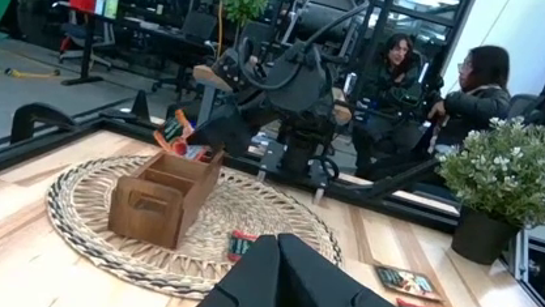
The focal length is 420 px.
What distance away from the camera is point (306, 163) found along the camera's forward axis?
773 millimetres

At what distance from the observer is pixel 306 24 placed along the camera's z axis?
550 millimetres

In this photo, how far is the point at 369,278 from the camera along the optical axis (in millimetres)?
519

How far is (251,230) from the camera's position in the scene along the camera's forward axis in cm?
54.5

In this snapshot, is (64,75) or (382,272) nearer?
(382,272)

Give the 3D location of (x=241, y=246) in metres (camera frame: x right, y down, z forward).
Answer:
(-0.038, 0.109, 0.491)

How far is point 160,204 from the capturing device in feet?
1.402

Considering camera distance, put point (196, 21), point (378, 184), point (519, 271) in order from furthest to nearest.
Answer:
point (196, 21) > point (378, 184) > point (519, 271)

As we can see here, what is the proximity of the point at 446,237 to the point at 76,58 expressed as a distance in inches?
183.43

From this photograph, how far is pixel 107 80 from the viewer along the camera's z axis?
15.251ft

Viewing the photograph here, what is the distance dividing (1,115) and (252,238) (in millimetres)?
3194

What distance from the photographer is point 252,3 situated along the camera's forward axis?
2.268 meters

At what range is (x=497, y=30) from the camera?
3.884 m

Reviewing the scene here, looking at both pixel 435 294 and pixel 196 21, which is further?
pixel 196 21

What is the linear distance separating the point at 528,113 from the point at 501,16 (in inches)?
145.08

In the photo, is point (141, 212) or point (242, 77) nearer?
point (141, 212)

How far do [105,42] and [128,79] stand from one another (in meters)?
0.448

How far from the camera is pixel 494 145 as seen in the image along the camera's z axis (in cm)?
62.4

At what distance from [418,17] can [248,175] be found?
154.99 inches

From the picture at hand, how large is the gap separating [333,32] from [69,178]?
0.387 metres

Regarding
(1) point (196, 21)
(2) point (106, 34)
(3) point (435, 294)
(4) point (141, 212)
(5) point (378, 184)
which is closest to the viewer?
(4) point (141, 212)

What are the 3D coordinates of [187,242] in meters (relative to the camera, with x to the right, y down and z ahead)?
(-0.097, 0.101, 0.469)

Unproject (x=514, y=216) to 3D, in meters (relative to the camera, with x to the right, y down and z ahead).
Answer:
(0.338, 0.089, 0.614)
